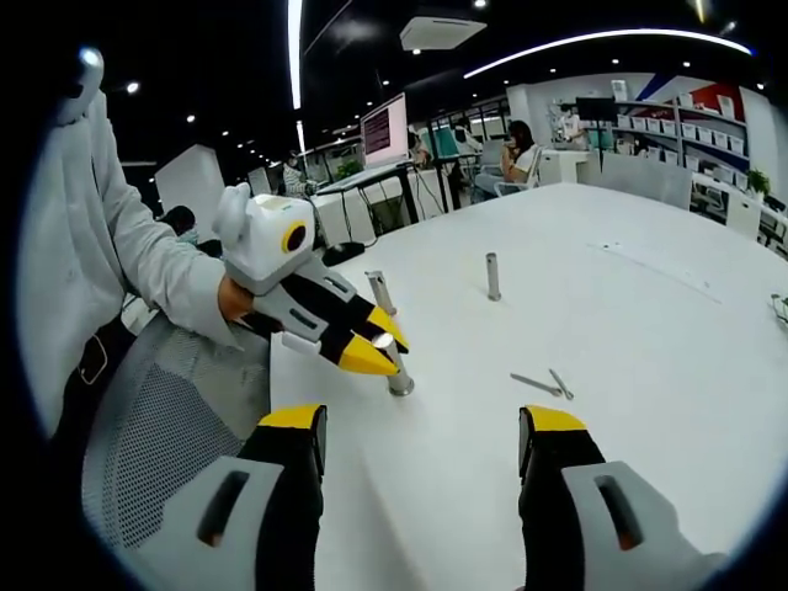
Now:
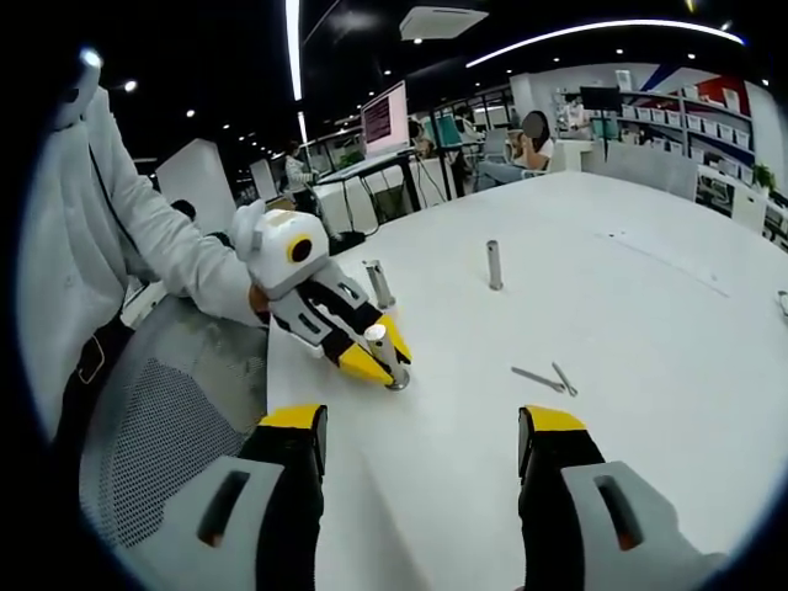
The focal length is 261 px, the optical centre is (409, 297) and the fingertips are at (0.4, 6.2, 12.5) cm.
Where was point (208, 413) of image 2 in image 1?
[207, 419]
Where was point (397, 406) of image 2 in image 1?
[396, 409]
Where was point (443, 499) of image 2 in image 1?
[445, 501]
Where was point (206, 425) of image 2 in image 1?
[206, 428]
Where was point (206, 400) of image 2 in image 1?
[205, 407]
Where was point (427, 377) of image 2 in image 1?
[427, 383]
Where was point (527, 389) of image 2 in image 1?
[525, 394]
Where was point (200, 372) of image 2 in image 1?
[199, 379]
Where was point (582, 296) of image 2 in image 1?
[577, 305]
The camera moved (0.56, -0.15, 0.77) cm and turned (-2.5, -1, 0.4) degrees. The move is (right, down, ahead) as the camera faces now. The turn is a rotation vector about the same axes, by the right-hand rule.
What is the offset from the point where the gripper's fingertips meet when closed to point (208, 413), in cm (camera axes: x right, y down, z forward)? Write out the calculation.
Same point in image 1: (207, 419)
Lens distortion: too large to triangulate
Estimated depth ≈ 19.4 cm
Right of the camera ≈ -21.4 cm
Down from the camera ≈ 12.3 cm
Offset = (right, down, depth) - fingertips = (-21.4, 12.3, 19.4) - (0.4, 6.2, 12.5) = (-21.8, 6.1, 6.9) cm
Between the fingers? no
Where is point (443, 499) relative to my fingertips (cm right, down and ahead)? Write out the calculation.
Same point in image 1: (445, 501)
Lens distortion: too large to triangulate
Estimated depth ≈ 13.7 cm
Right of the camera ≈ 2.3 cm
Down from the camera ≈ 13.7 cm
Offset = (right, down, depth) - fingertips = (2.3, 13.7, 13.7) - (0.4, 6.2, 12.5) = (1.9, 7.5, 1.2) cm
Between the fingers? no
